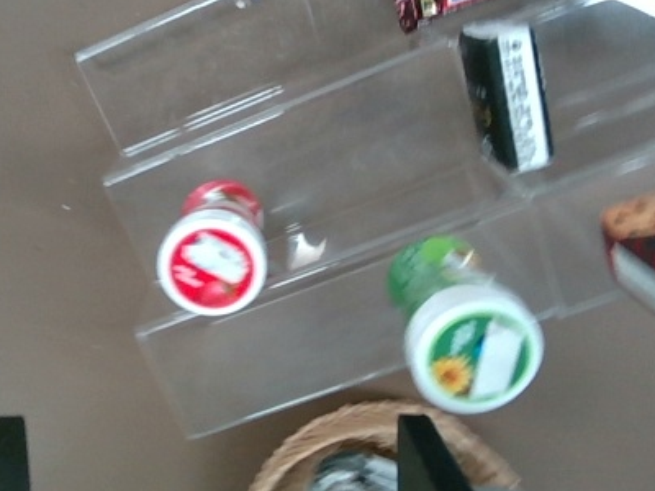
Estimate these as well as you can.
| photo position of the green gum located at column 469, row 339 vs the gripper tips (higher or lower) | Higher. |
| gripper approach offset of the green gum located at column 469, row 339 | 11.1cm. |
